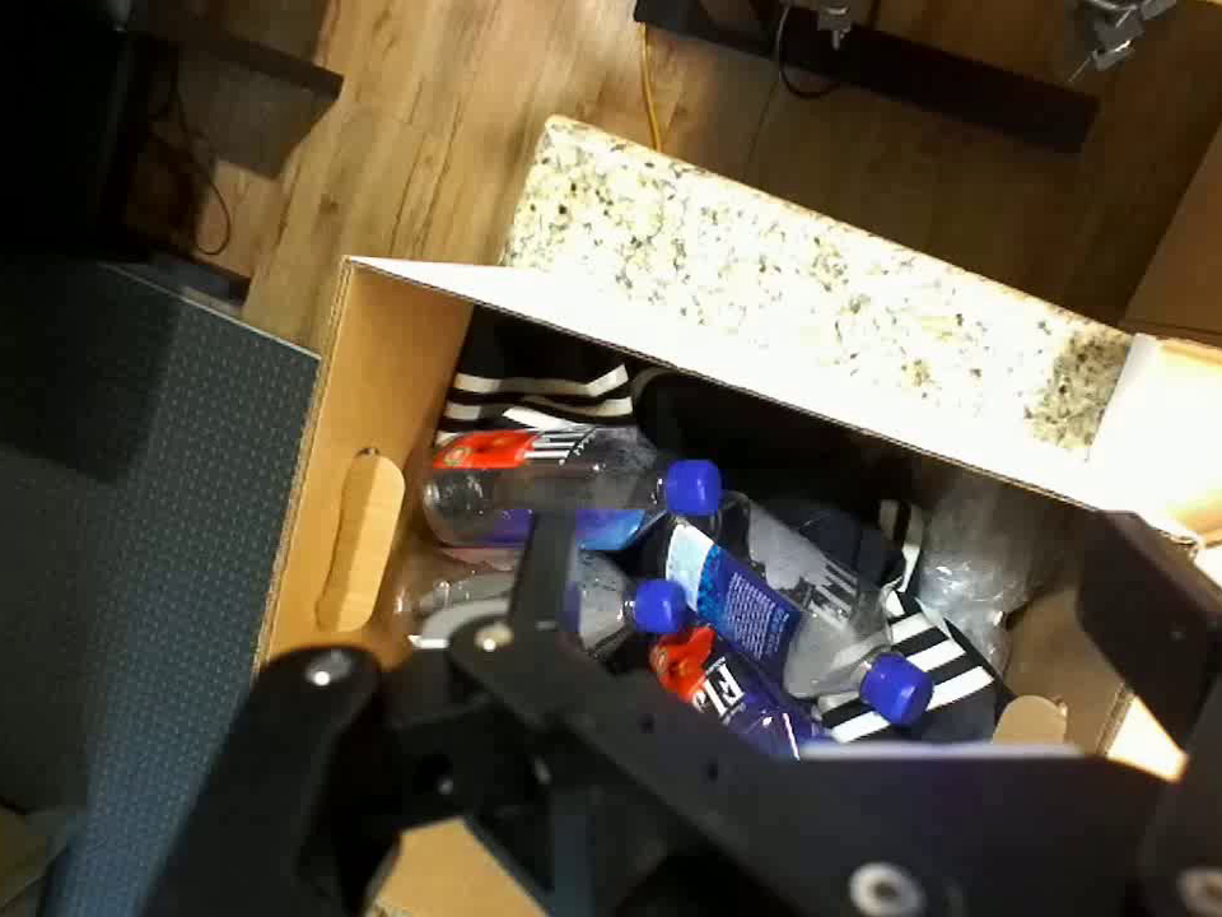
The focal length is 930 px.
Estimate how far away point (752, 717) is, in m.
0.495
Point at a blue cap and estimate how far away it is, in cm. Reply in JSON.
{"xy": [896, 685], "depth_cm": 45.6}
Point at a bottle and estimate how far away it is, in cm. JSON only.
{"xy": [591, 469], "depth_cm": 51.3}
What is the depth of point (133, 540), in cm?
192.0
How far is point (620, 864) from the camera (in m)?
0.100
